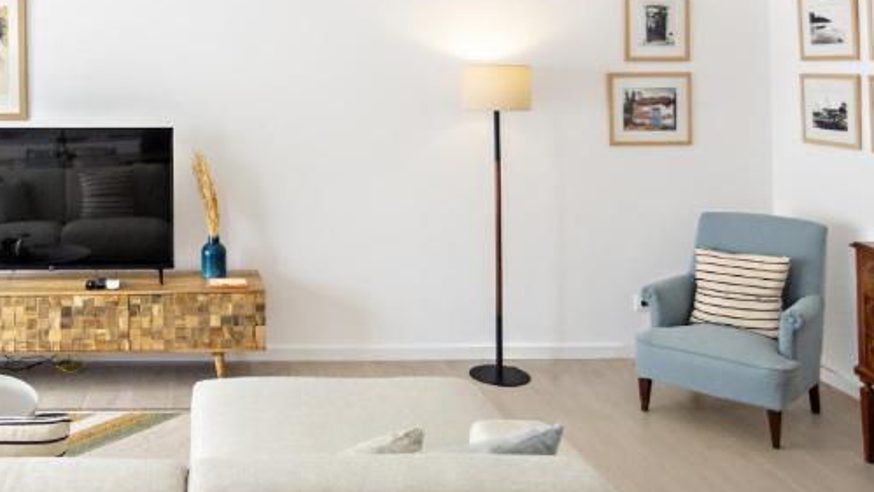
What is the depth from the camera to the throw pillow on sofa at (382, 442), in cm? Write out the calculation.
Edges: (350, 450), (424, 431)
Real span across the view ≈ 16.9 cm
Span in pixels = √((424 - 350)² + (450 - 431)²) = 76 px
Focal length ≈ 1000 px
Distance from the camera = focal length · real span / span in pixels = 1000 · 16.9 / 76 = 222.4 cm
